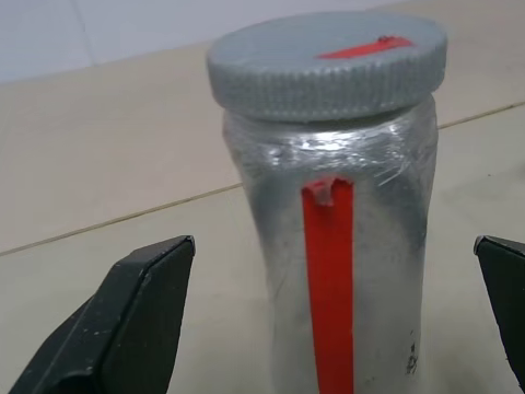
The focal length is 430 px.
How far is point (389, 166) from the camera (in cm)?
7.9
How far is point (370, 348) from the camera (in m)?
0.107
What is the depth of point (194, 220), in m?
0.227
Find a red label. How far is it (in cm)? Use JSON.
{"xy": [328, 199], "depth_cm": 8.2}
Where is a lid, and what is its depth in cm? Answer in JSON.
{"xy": [318, 66], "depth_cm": 7.1}
